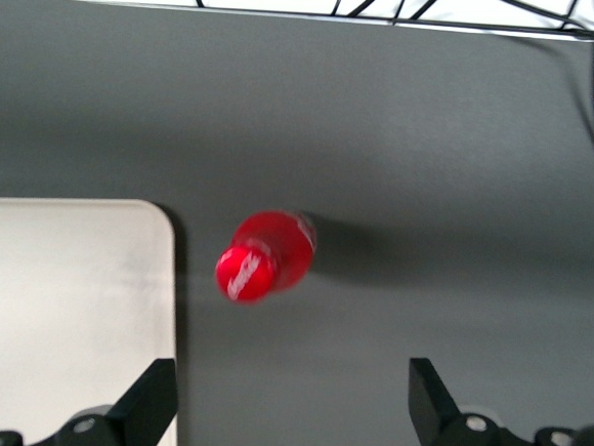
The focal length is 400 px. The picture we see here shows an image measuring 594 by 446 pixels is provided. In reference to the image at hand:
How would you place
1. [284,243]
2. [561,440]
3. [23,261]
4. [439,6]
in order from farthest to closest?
[23,261] → [439,6] → [284,243] → [561,440]

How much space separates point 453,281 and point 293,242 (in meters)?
0.174

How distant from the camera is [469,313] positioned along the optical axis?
0.341m

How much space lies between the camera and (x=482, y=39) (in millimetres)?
329

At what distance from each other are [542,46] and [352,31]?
0.162m

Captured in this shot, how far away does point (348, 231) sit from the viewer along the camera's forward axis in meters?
0.343

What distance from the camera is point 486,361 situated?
342 millimetres

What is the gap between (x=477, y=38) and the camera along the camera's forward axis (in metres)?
0.329

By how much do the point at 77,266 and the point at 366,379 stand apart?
27.7 cm

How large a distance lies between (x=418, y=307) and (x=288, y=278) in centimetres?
16.5

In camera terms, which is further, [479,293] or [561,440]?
[479,293]

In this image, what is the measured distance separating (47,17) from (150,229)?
0.648 ft

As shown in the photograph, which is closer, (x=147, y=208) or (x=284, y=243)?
(x=284, y=243)

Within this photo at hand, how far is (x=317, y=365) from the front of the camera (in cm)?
35.0

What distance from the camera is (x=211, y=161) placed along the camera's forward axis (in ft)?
1.132

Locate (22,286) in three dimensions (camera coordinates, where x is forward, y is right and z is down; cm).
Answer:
(35.9, -24.6, 5.7)

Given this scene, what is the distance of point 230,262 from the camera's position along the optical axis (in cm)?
19.6

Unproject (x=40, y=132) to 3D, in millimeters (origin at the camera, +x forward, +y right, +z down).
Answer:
(350, -222, -78)

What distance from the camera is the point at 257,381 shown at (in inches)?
13.88

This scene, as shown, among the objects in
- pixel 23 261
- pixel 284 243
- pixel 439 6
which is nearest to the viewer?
pixel 284 243

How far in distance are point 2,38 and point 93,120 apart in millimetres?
101

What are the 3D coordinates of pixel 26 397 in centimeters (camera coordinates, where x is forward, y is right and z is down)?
(36.3, -24.6, 15.9)
